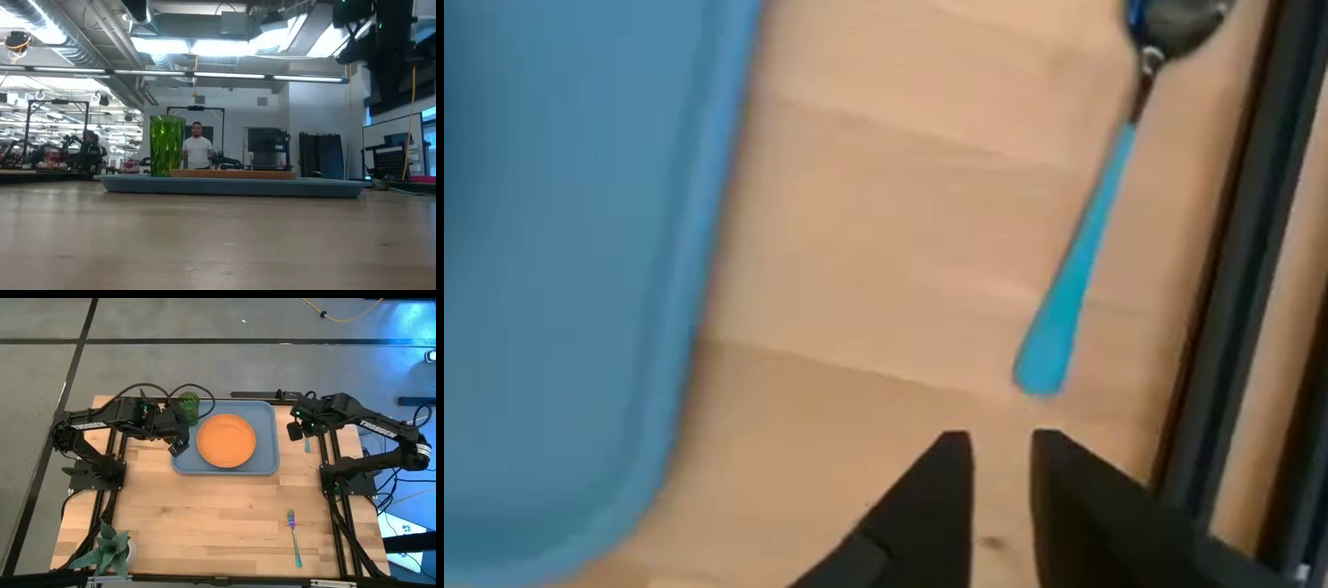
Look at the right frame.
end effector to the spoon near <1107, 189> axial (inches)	7.8
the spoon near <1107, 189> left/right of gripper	right
